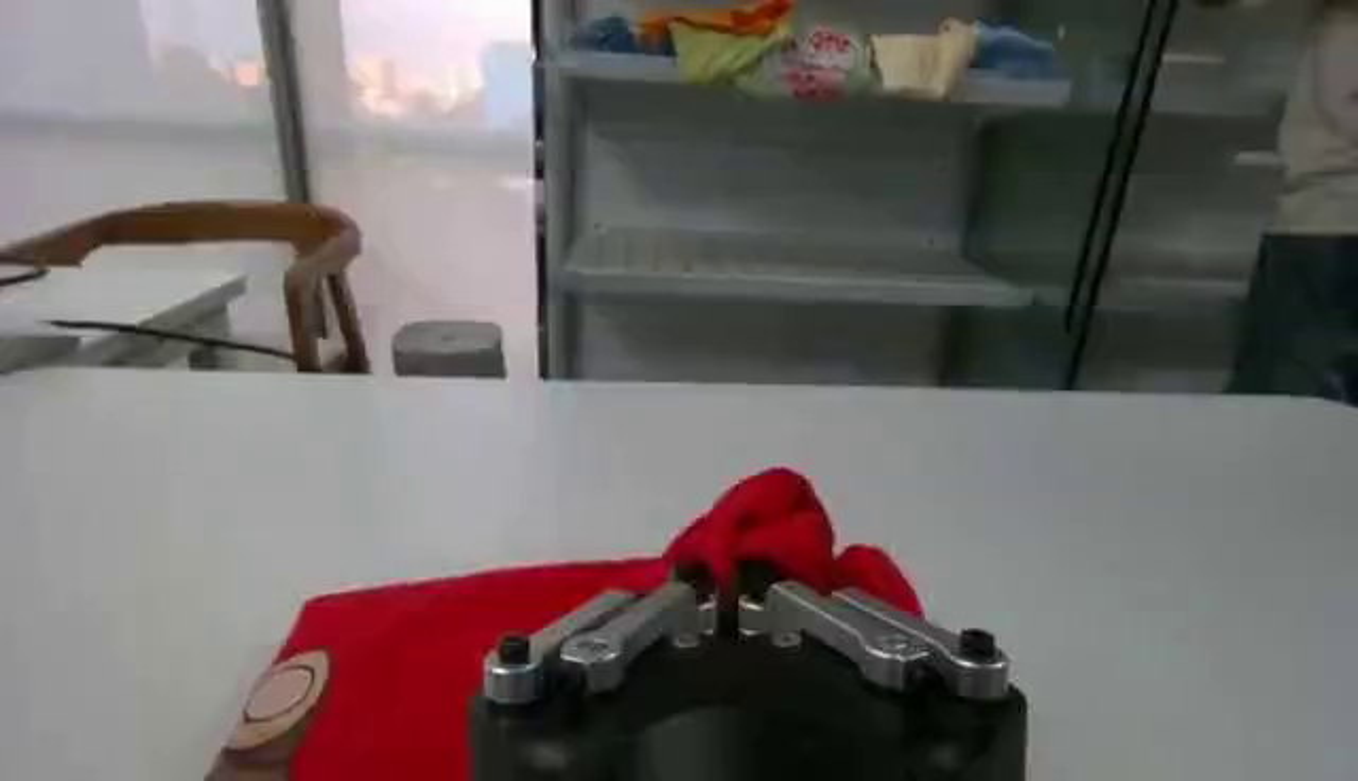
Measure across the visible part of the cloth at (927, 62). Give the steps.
Actual size ≈ 15.3 cm
Opposite edges: (881, 73), (972, 53)
Size in the image = √((972 − 881)² + (73 − 53)²) = 93 px
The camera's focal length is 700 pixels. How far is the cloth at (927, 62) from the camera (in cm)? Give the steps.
Distance from the camera = focal length × actual size ÷ size in the image = 700 × 15.3 ÷ 93 = 115.2 cm
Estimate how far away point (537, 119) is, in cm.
108.2
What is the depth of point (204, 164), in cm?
174.6
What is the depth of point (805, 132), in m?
1.546
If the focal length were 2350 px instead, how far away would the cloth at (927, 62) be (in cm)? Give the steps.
Distance from the camera = focal length × actual size ÷ size in the image = 2350 × 15.3 ÷ 93 = 386.6 cm
